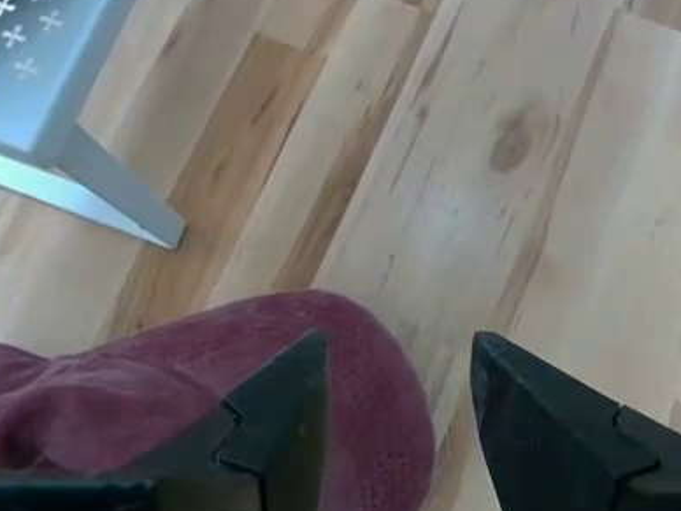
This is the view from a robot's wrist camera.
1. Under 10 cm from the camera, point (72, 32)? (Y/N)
N
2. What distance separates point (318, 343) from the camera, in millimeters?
Somewhere near 102 mm.
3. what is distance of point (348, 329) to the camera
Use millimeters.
Approximately 252 mm.
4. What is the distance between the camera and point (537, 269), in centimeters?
Looks like 28.6 cm.
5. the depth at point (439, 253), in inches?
I'd estimate 11.4 in.
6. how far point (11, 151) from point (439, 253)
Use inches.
Estimated: 7.6 in.
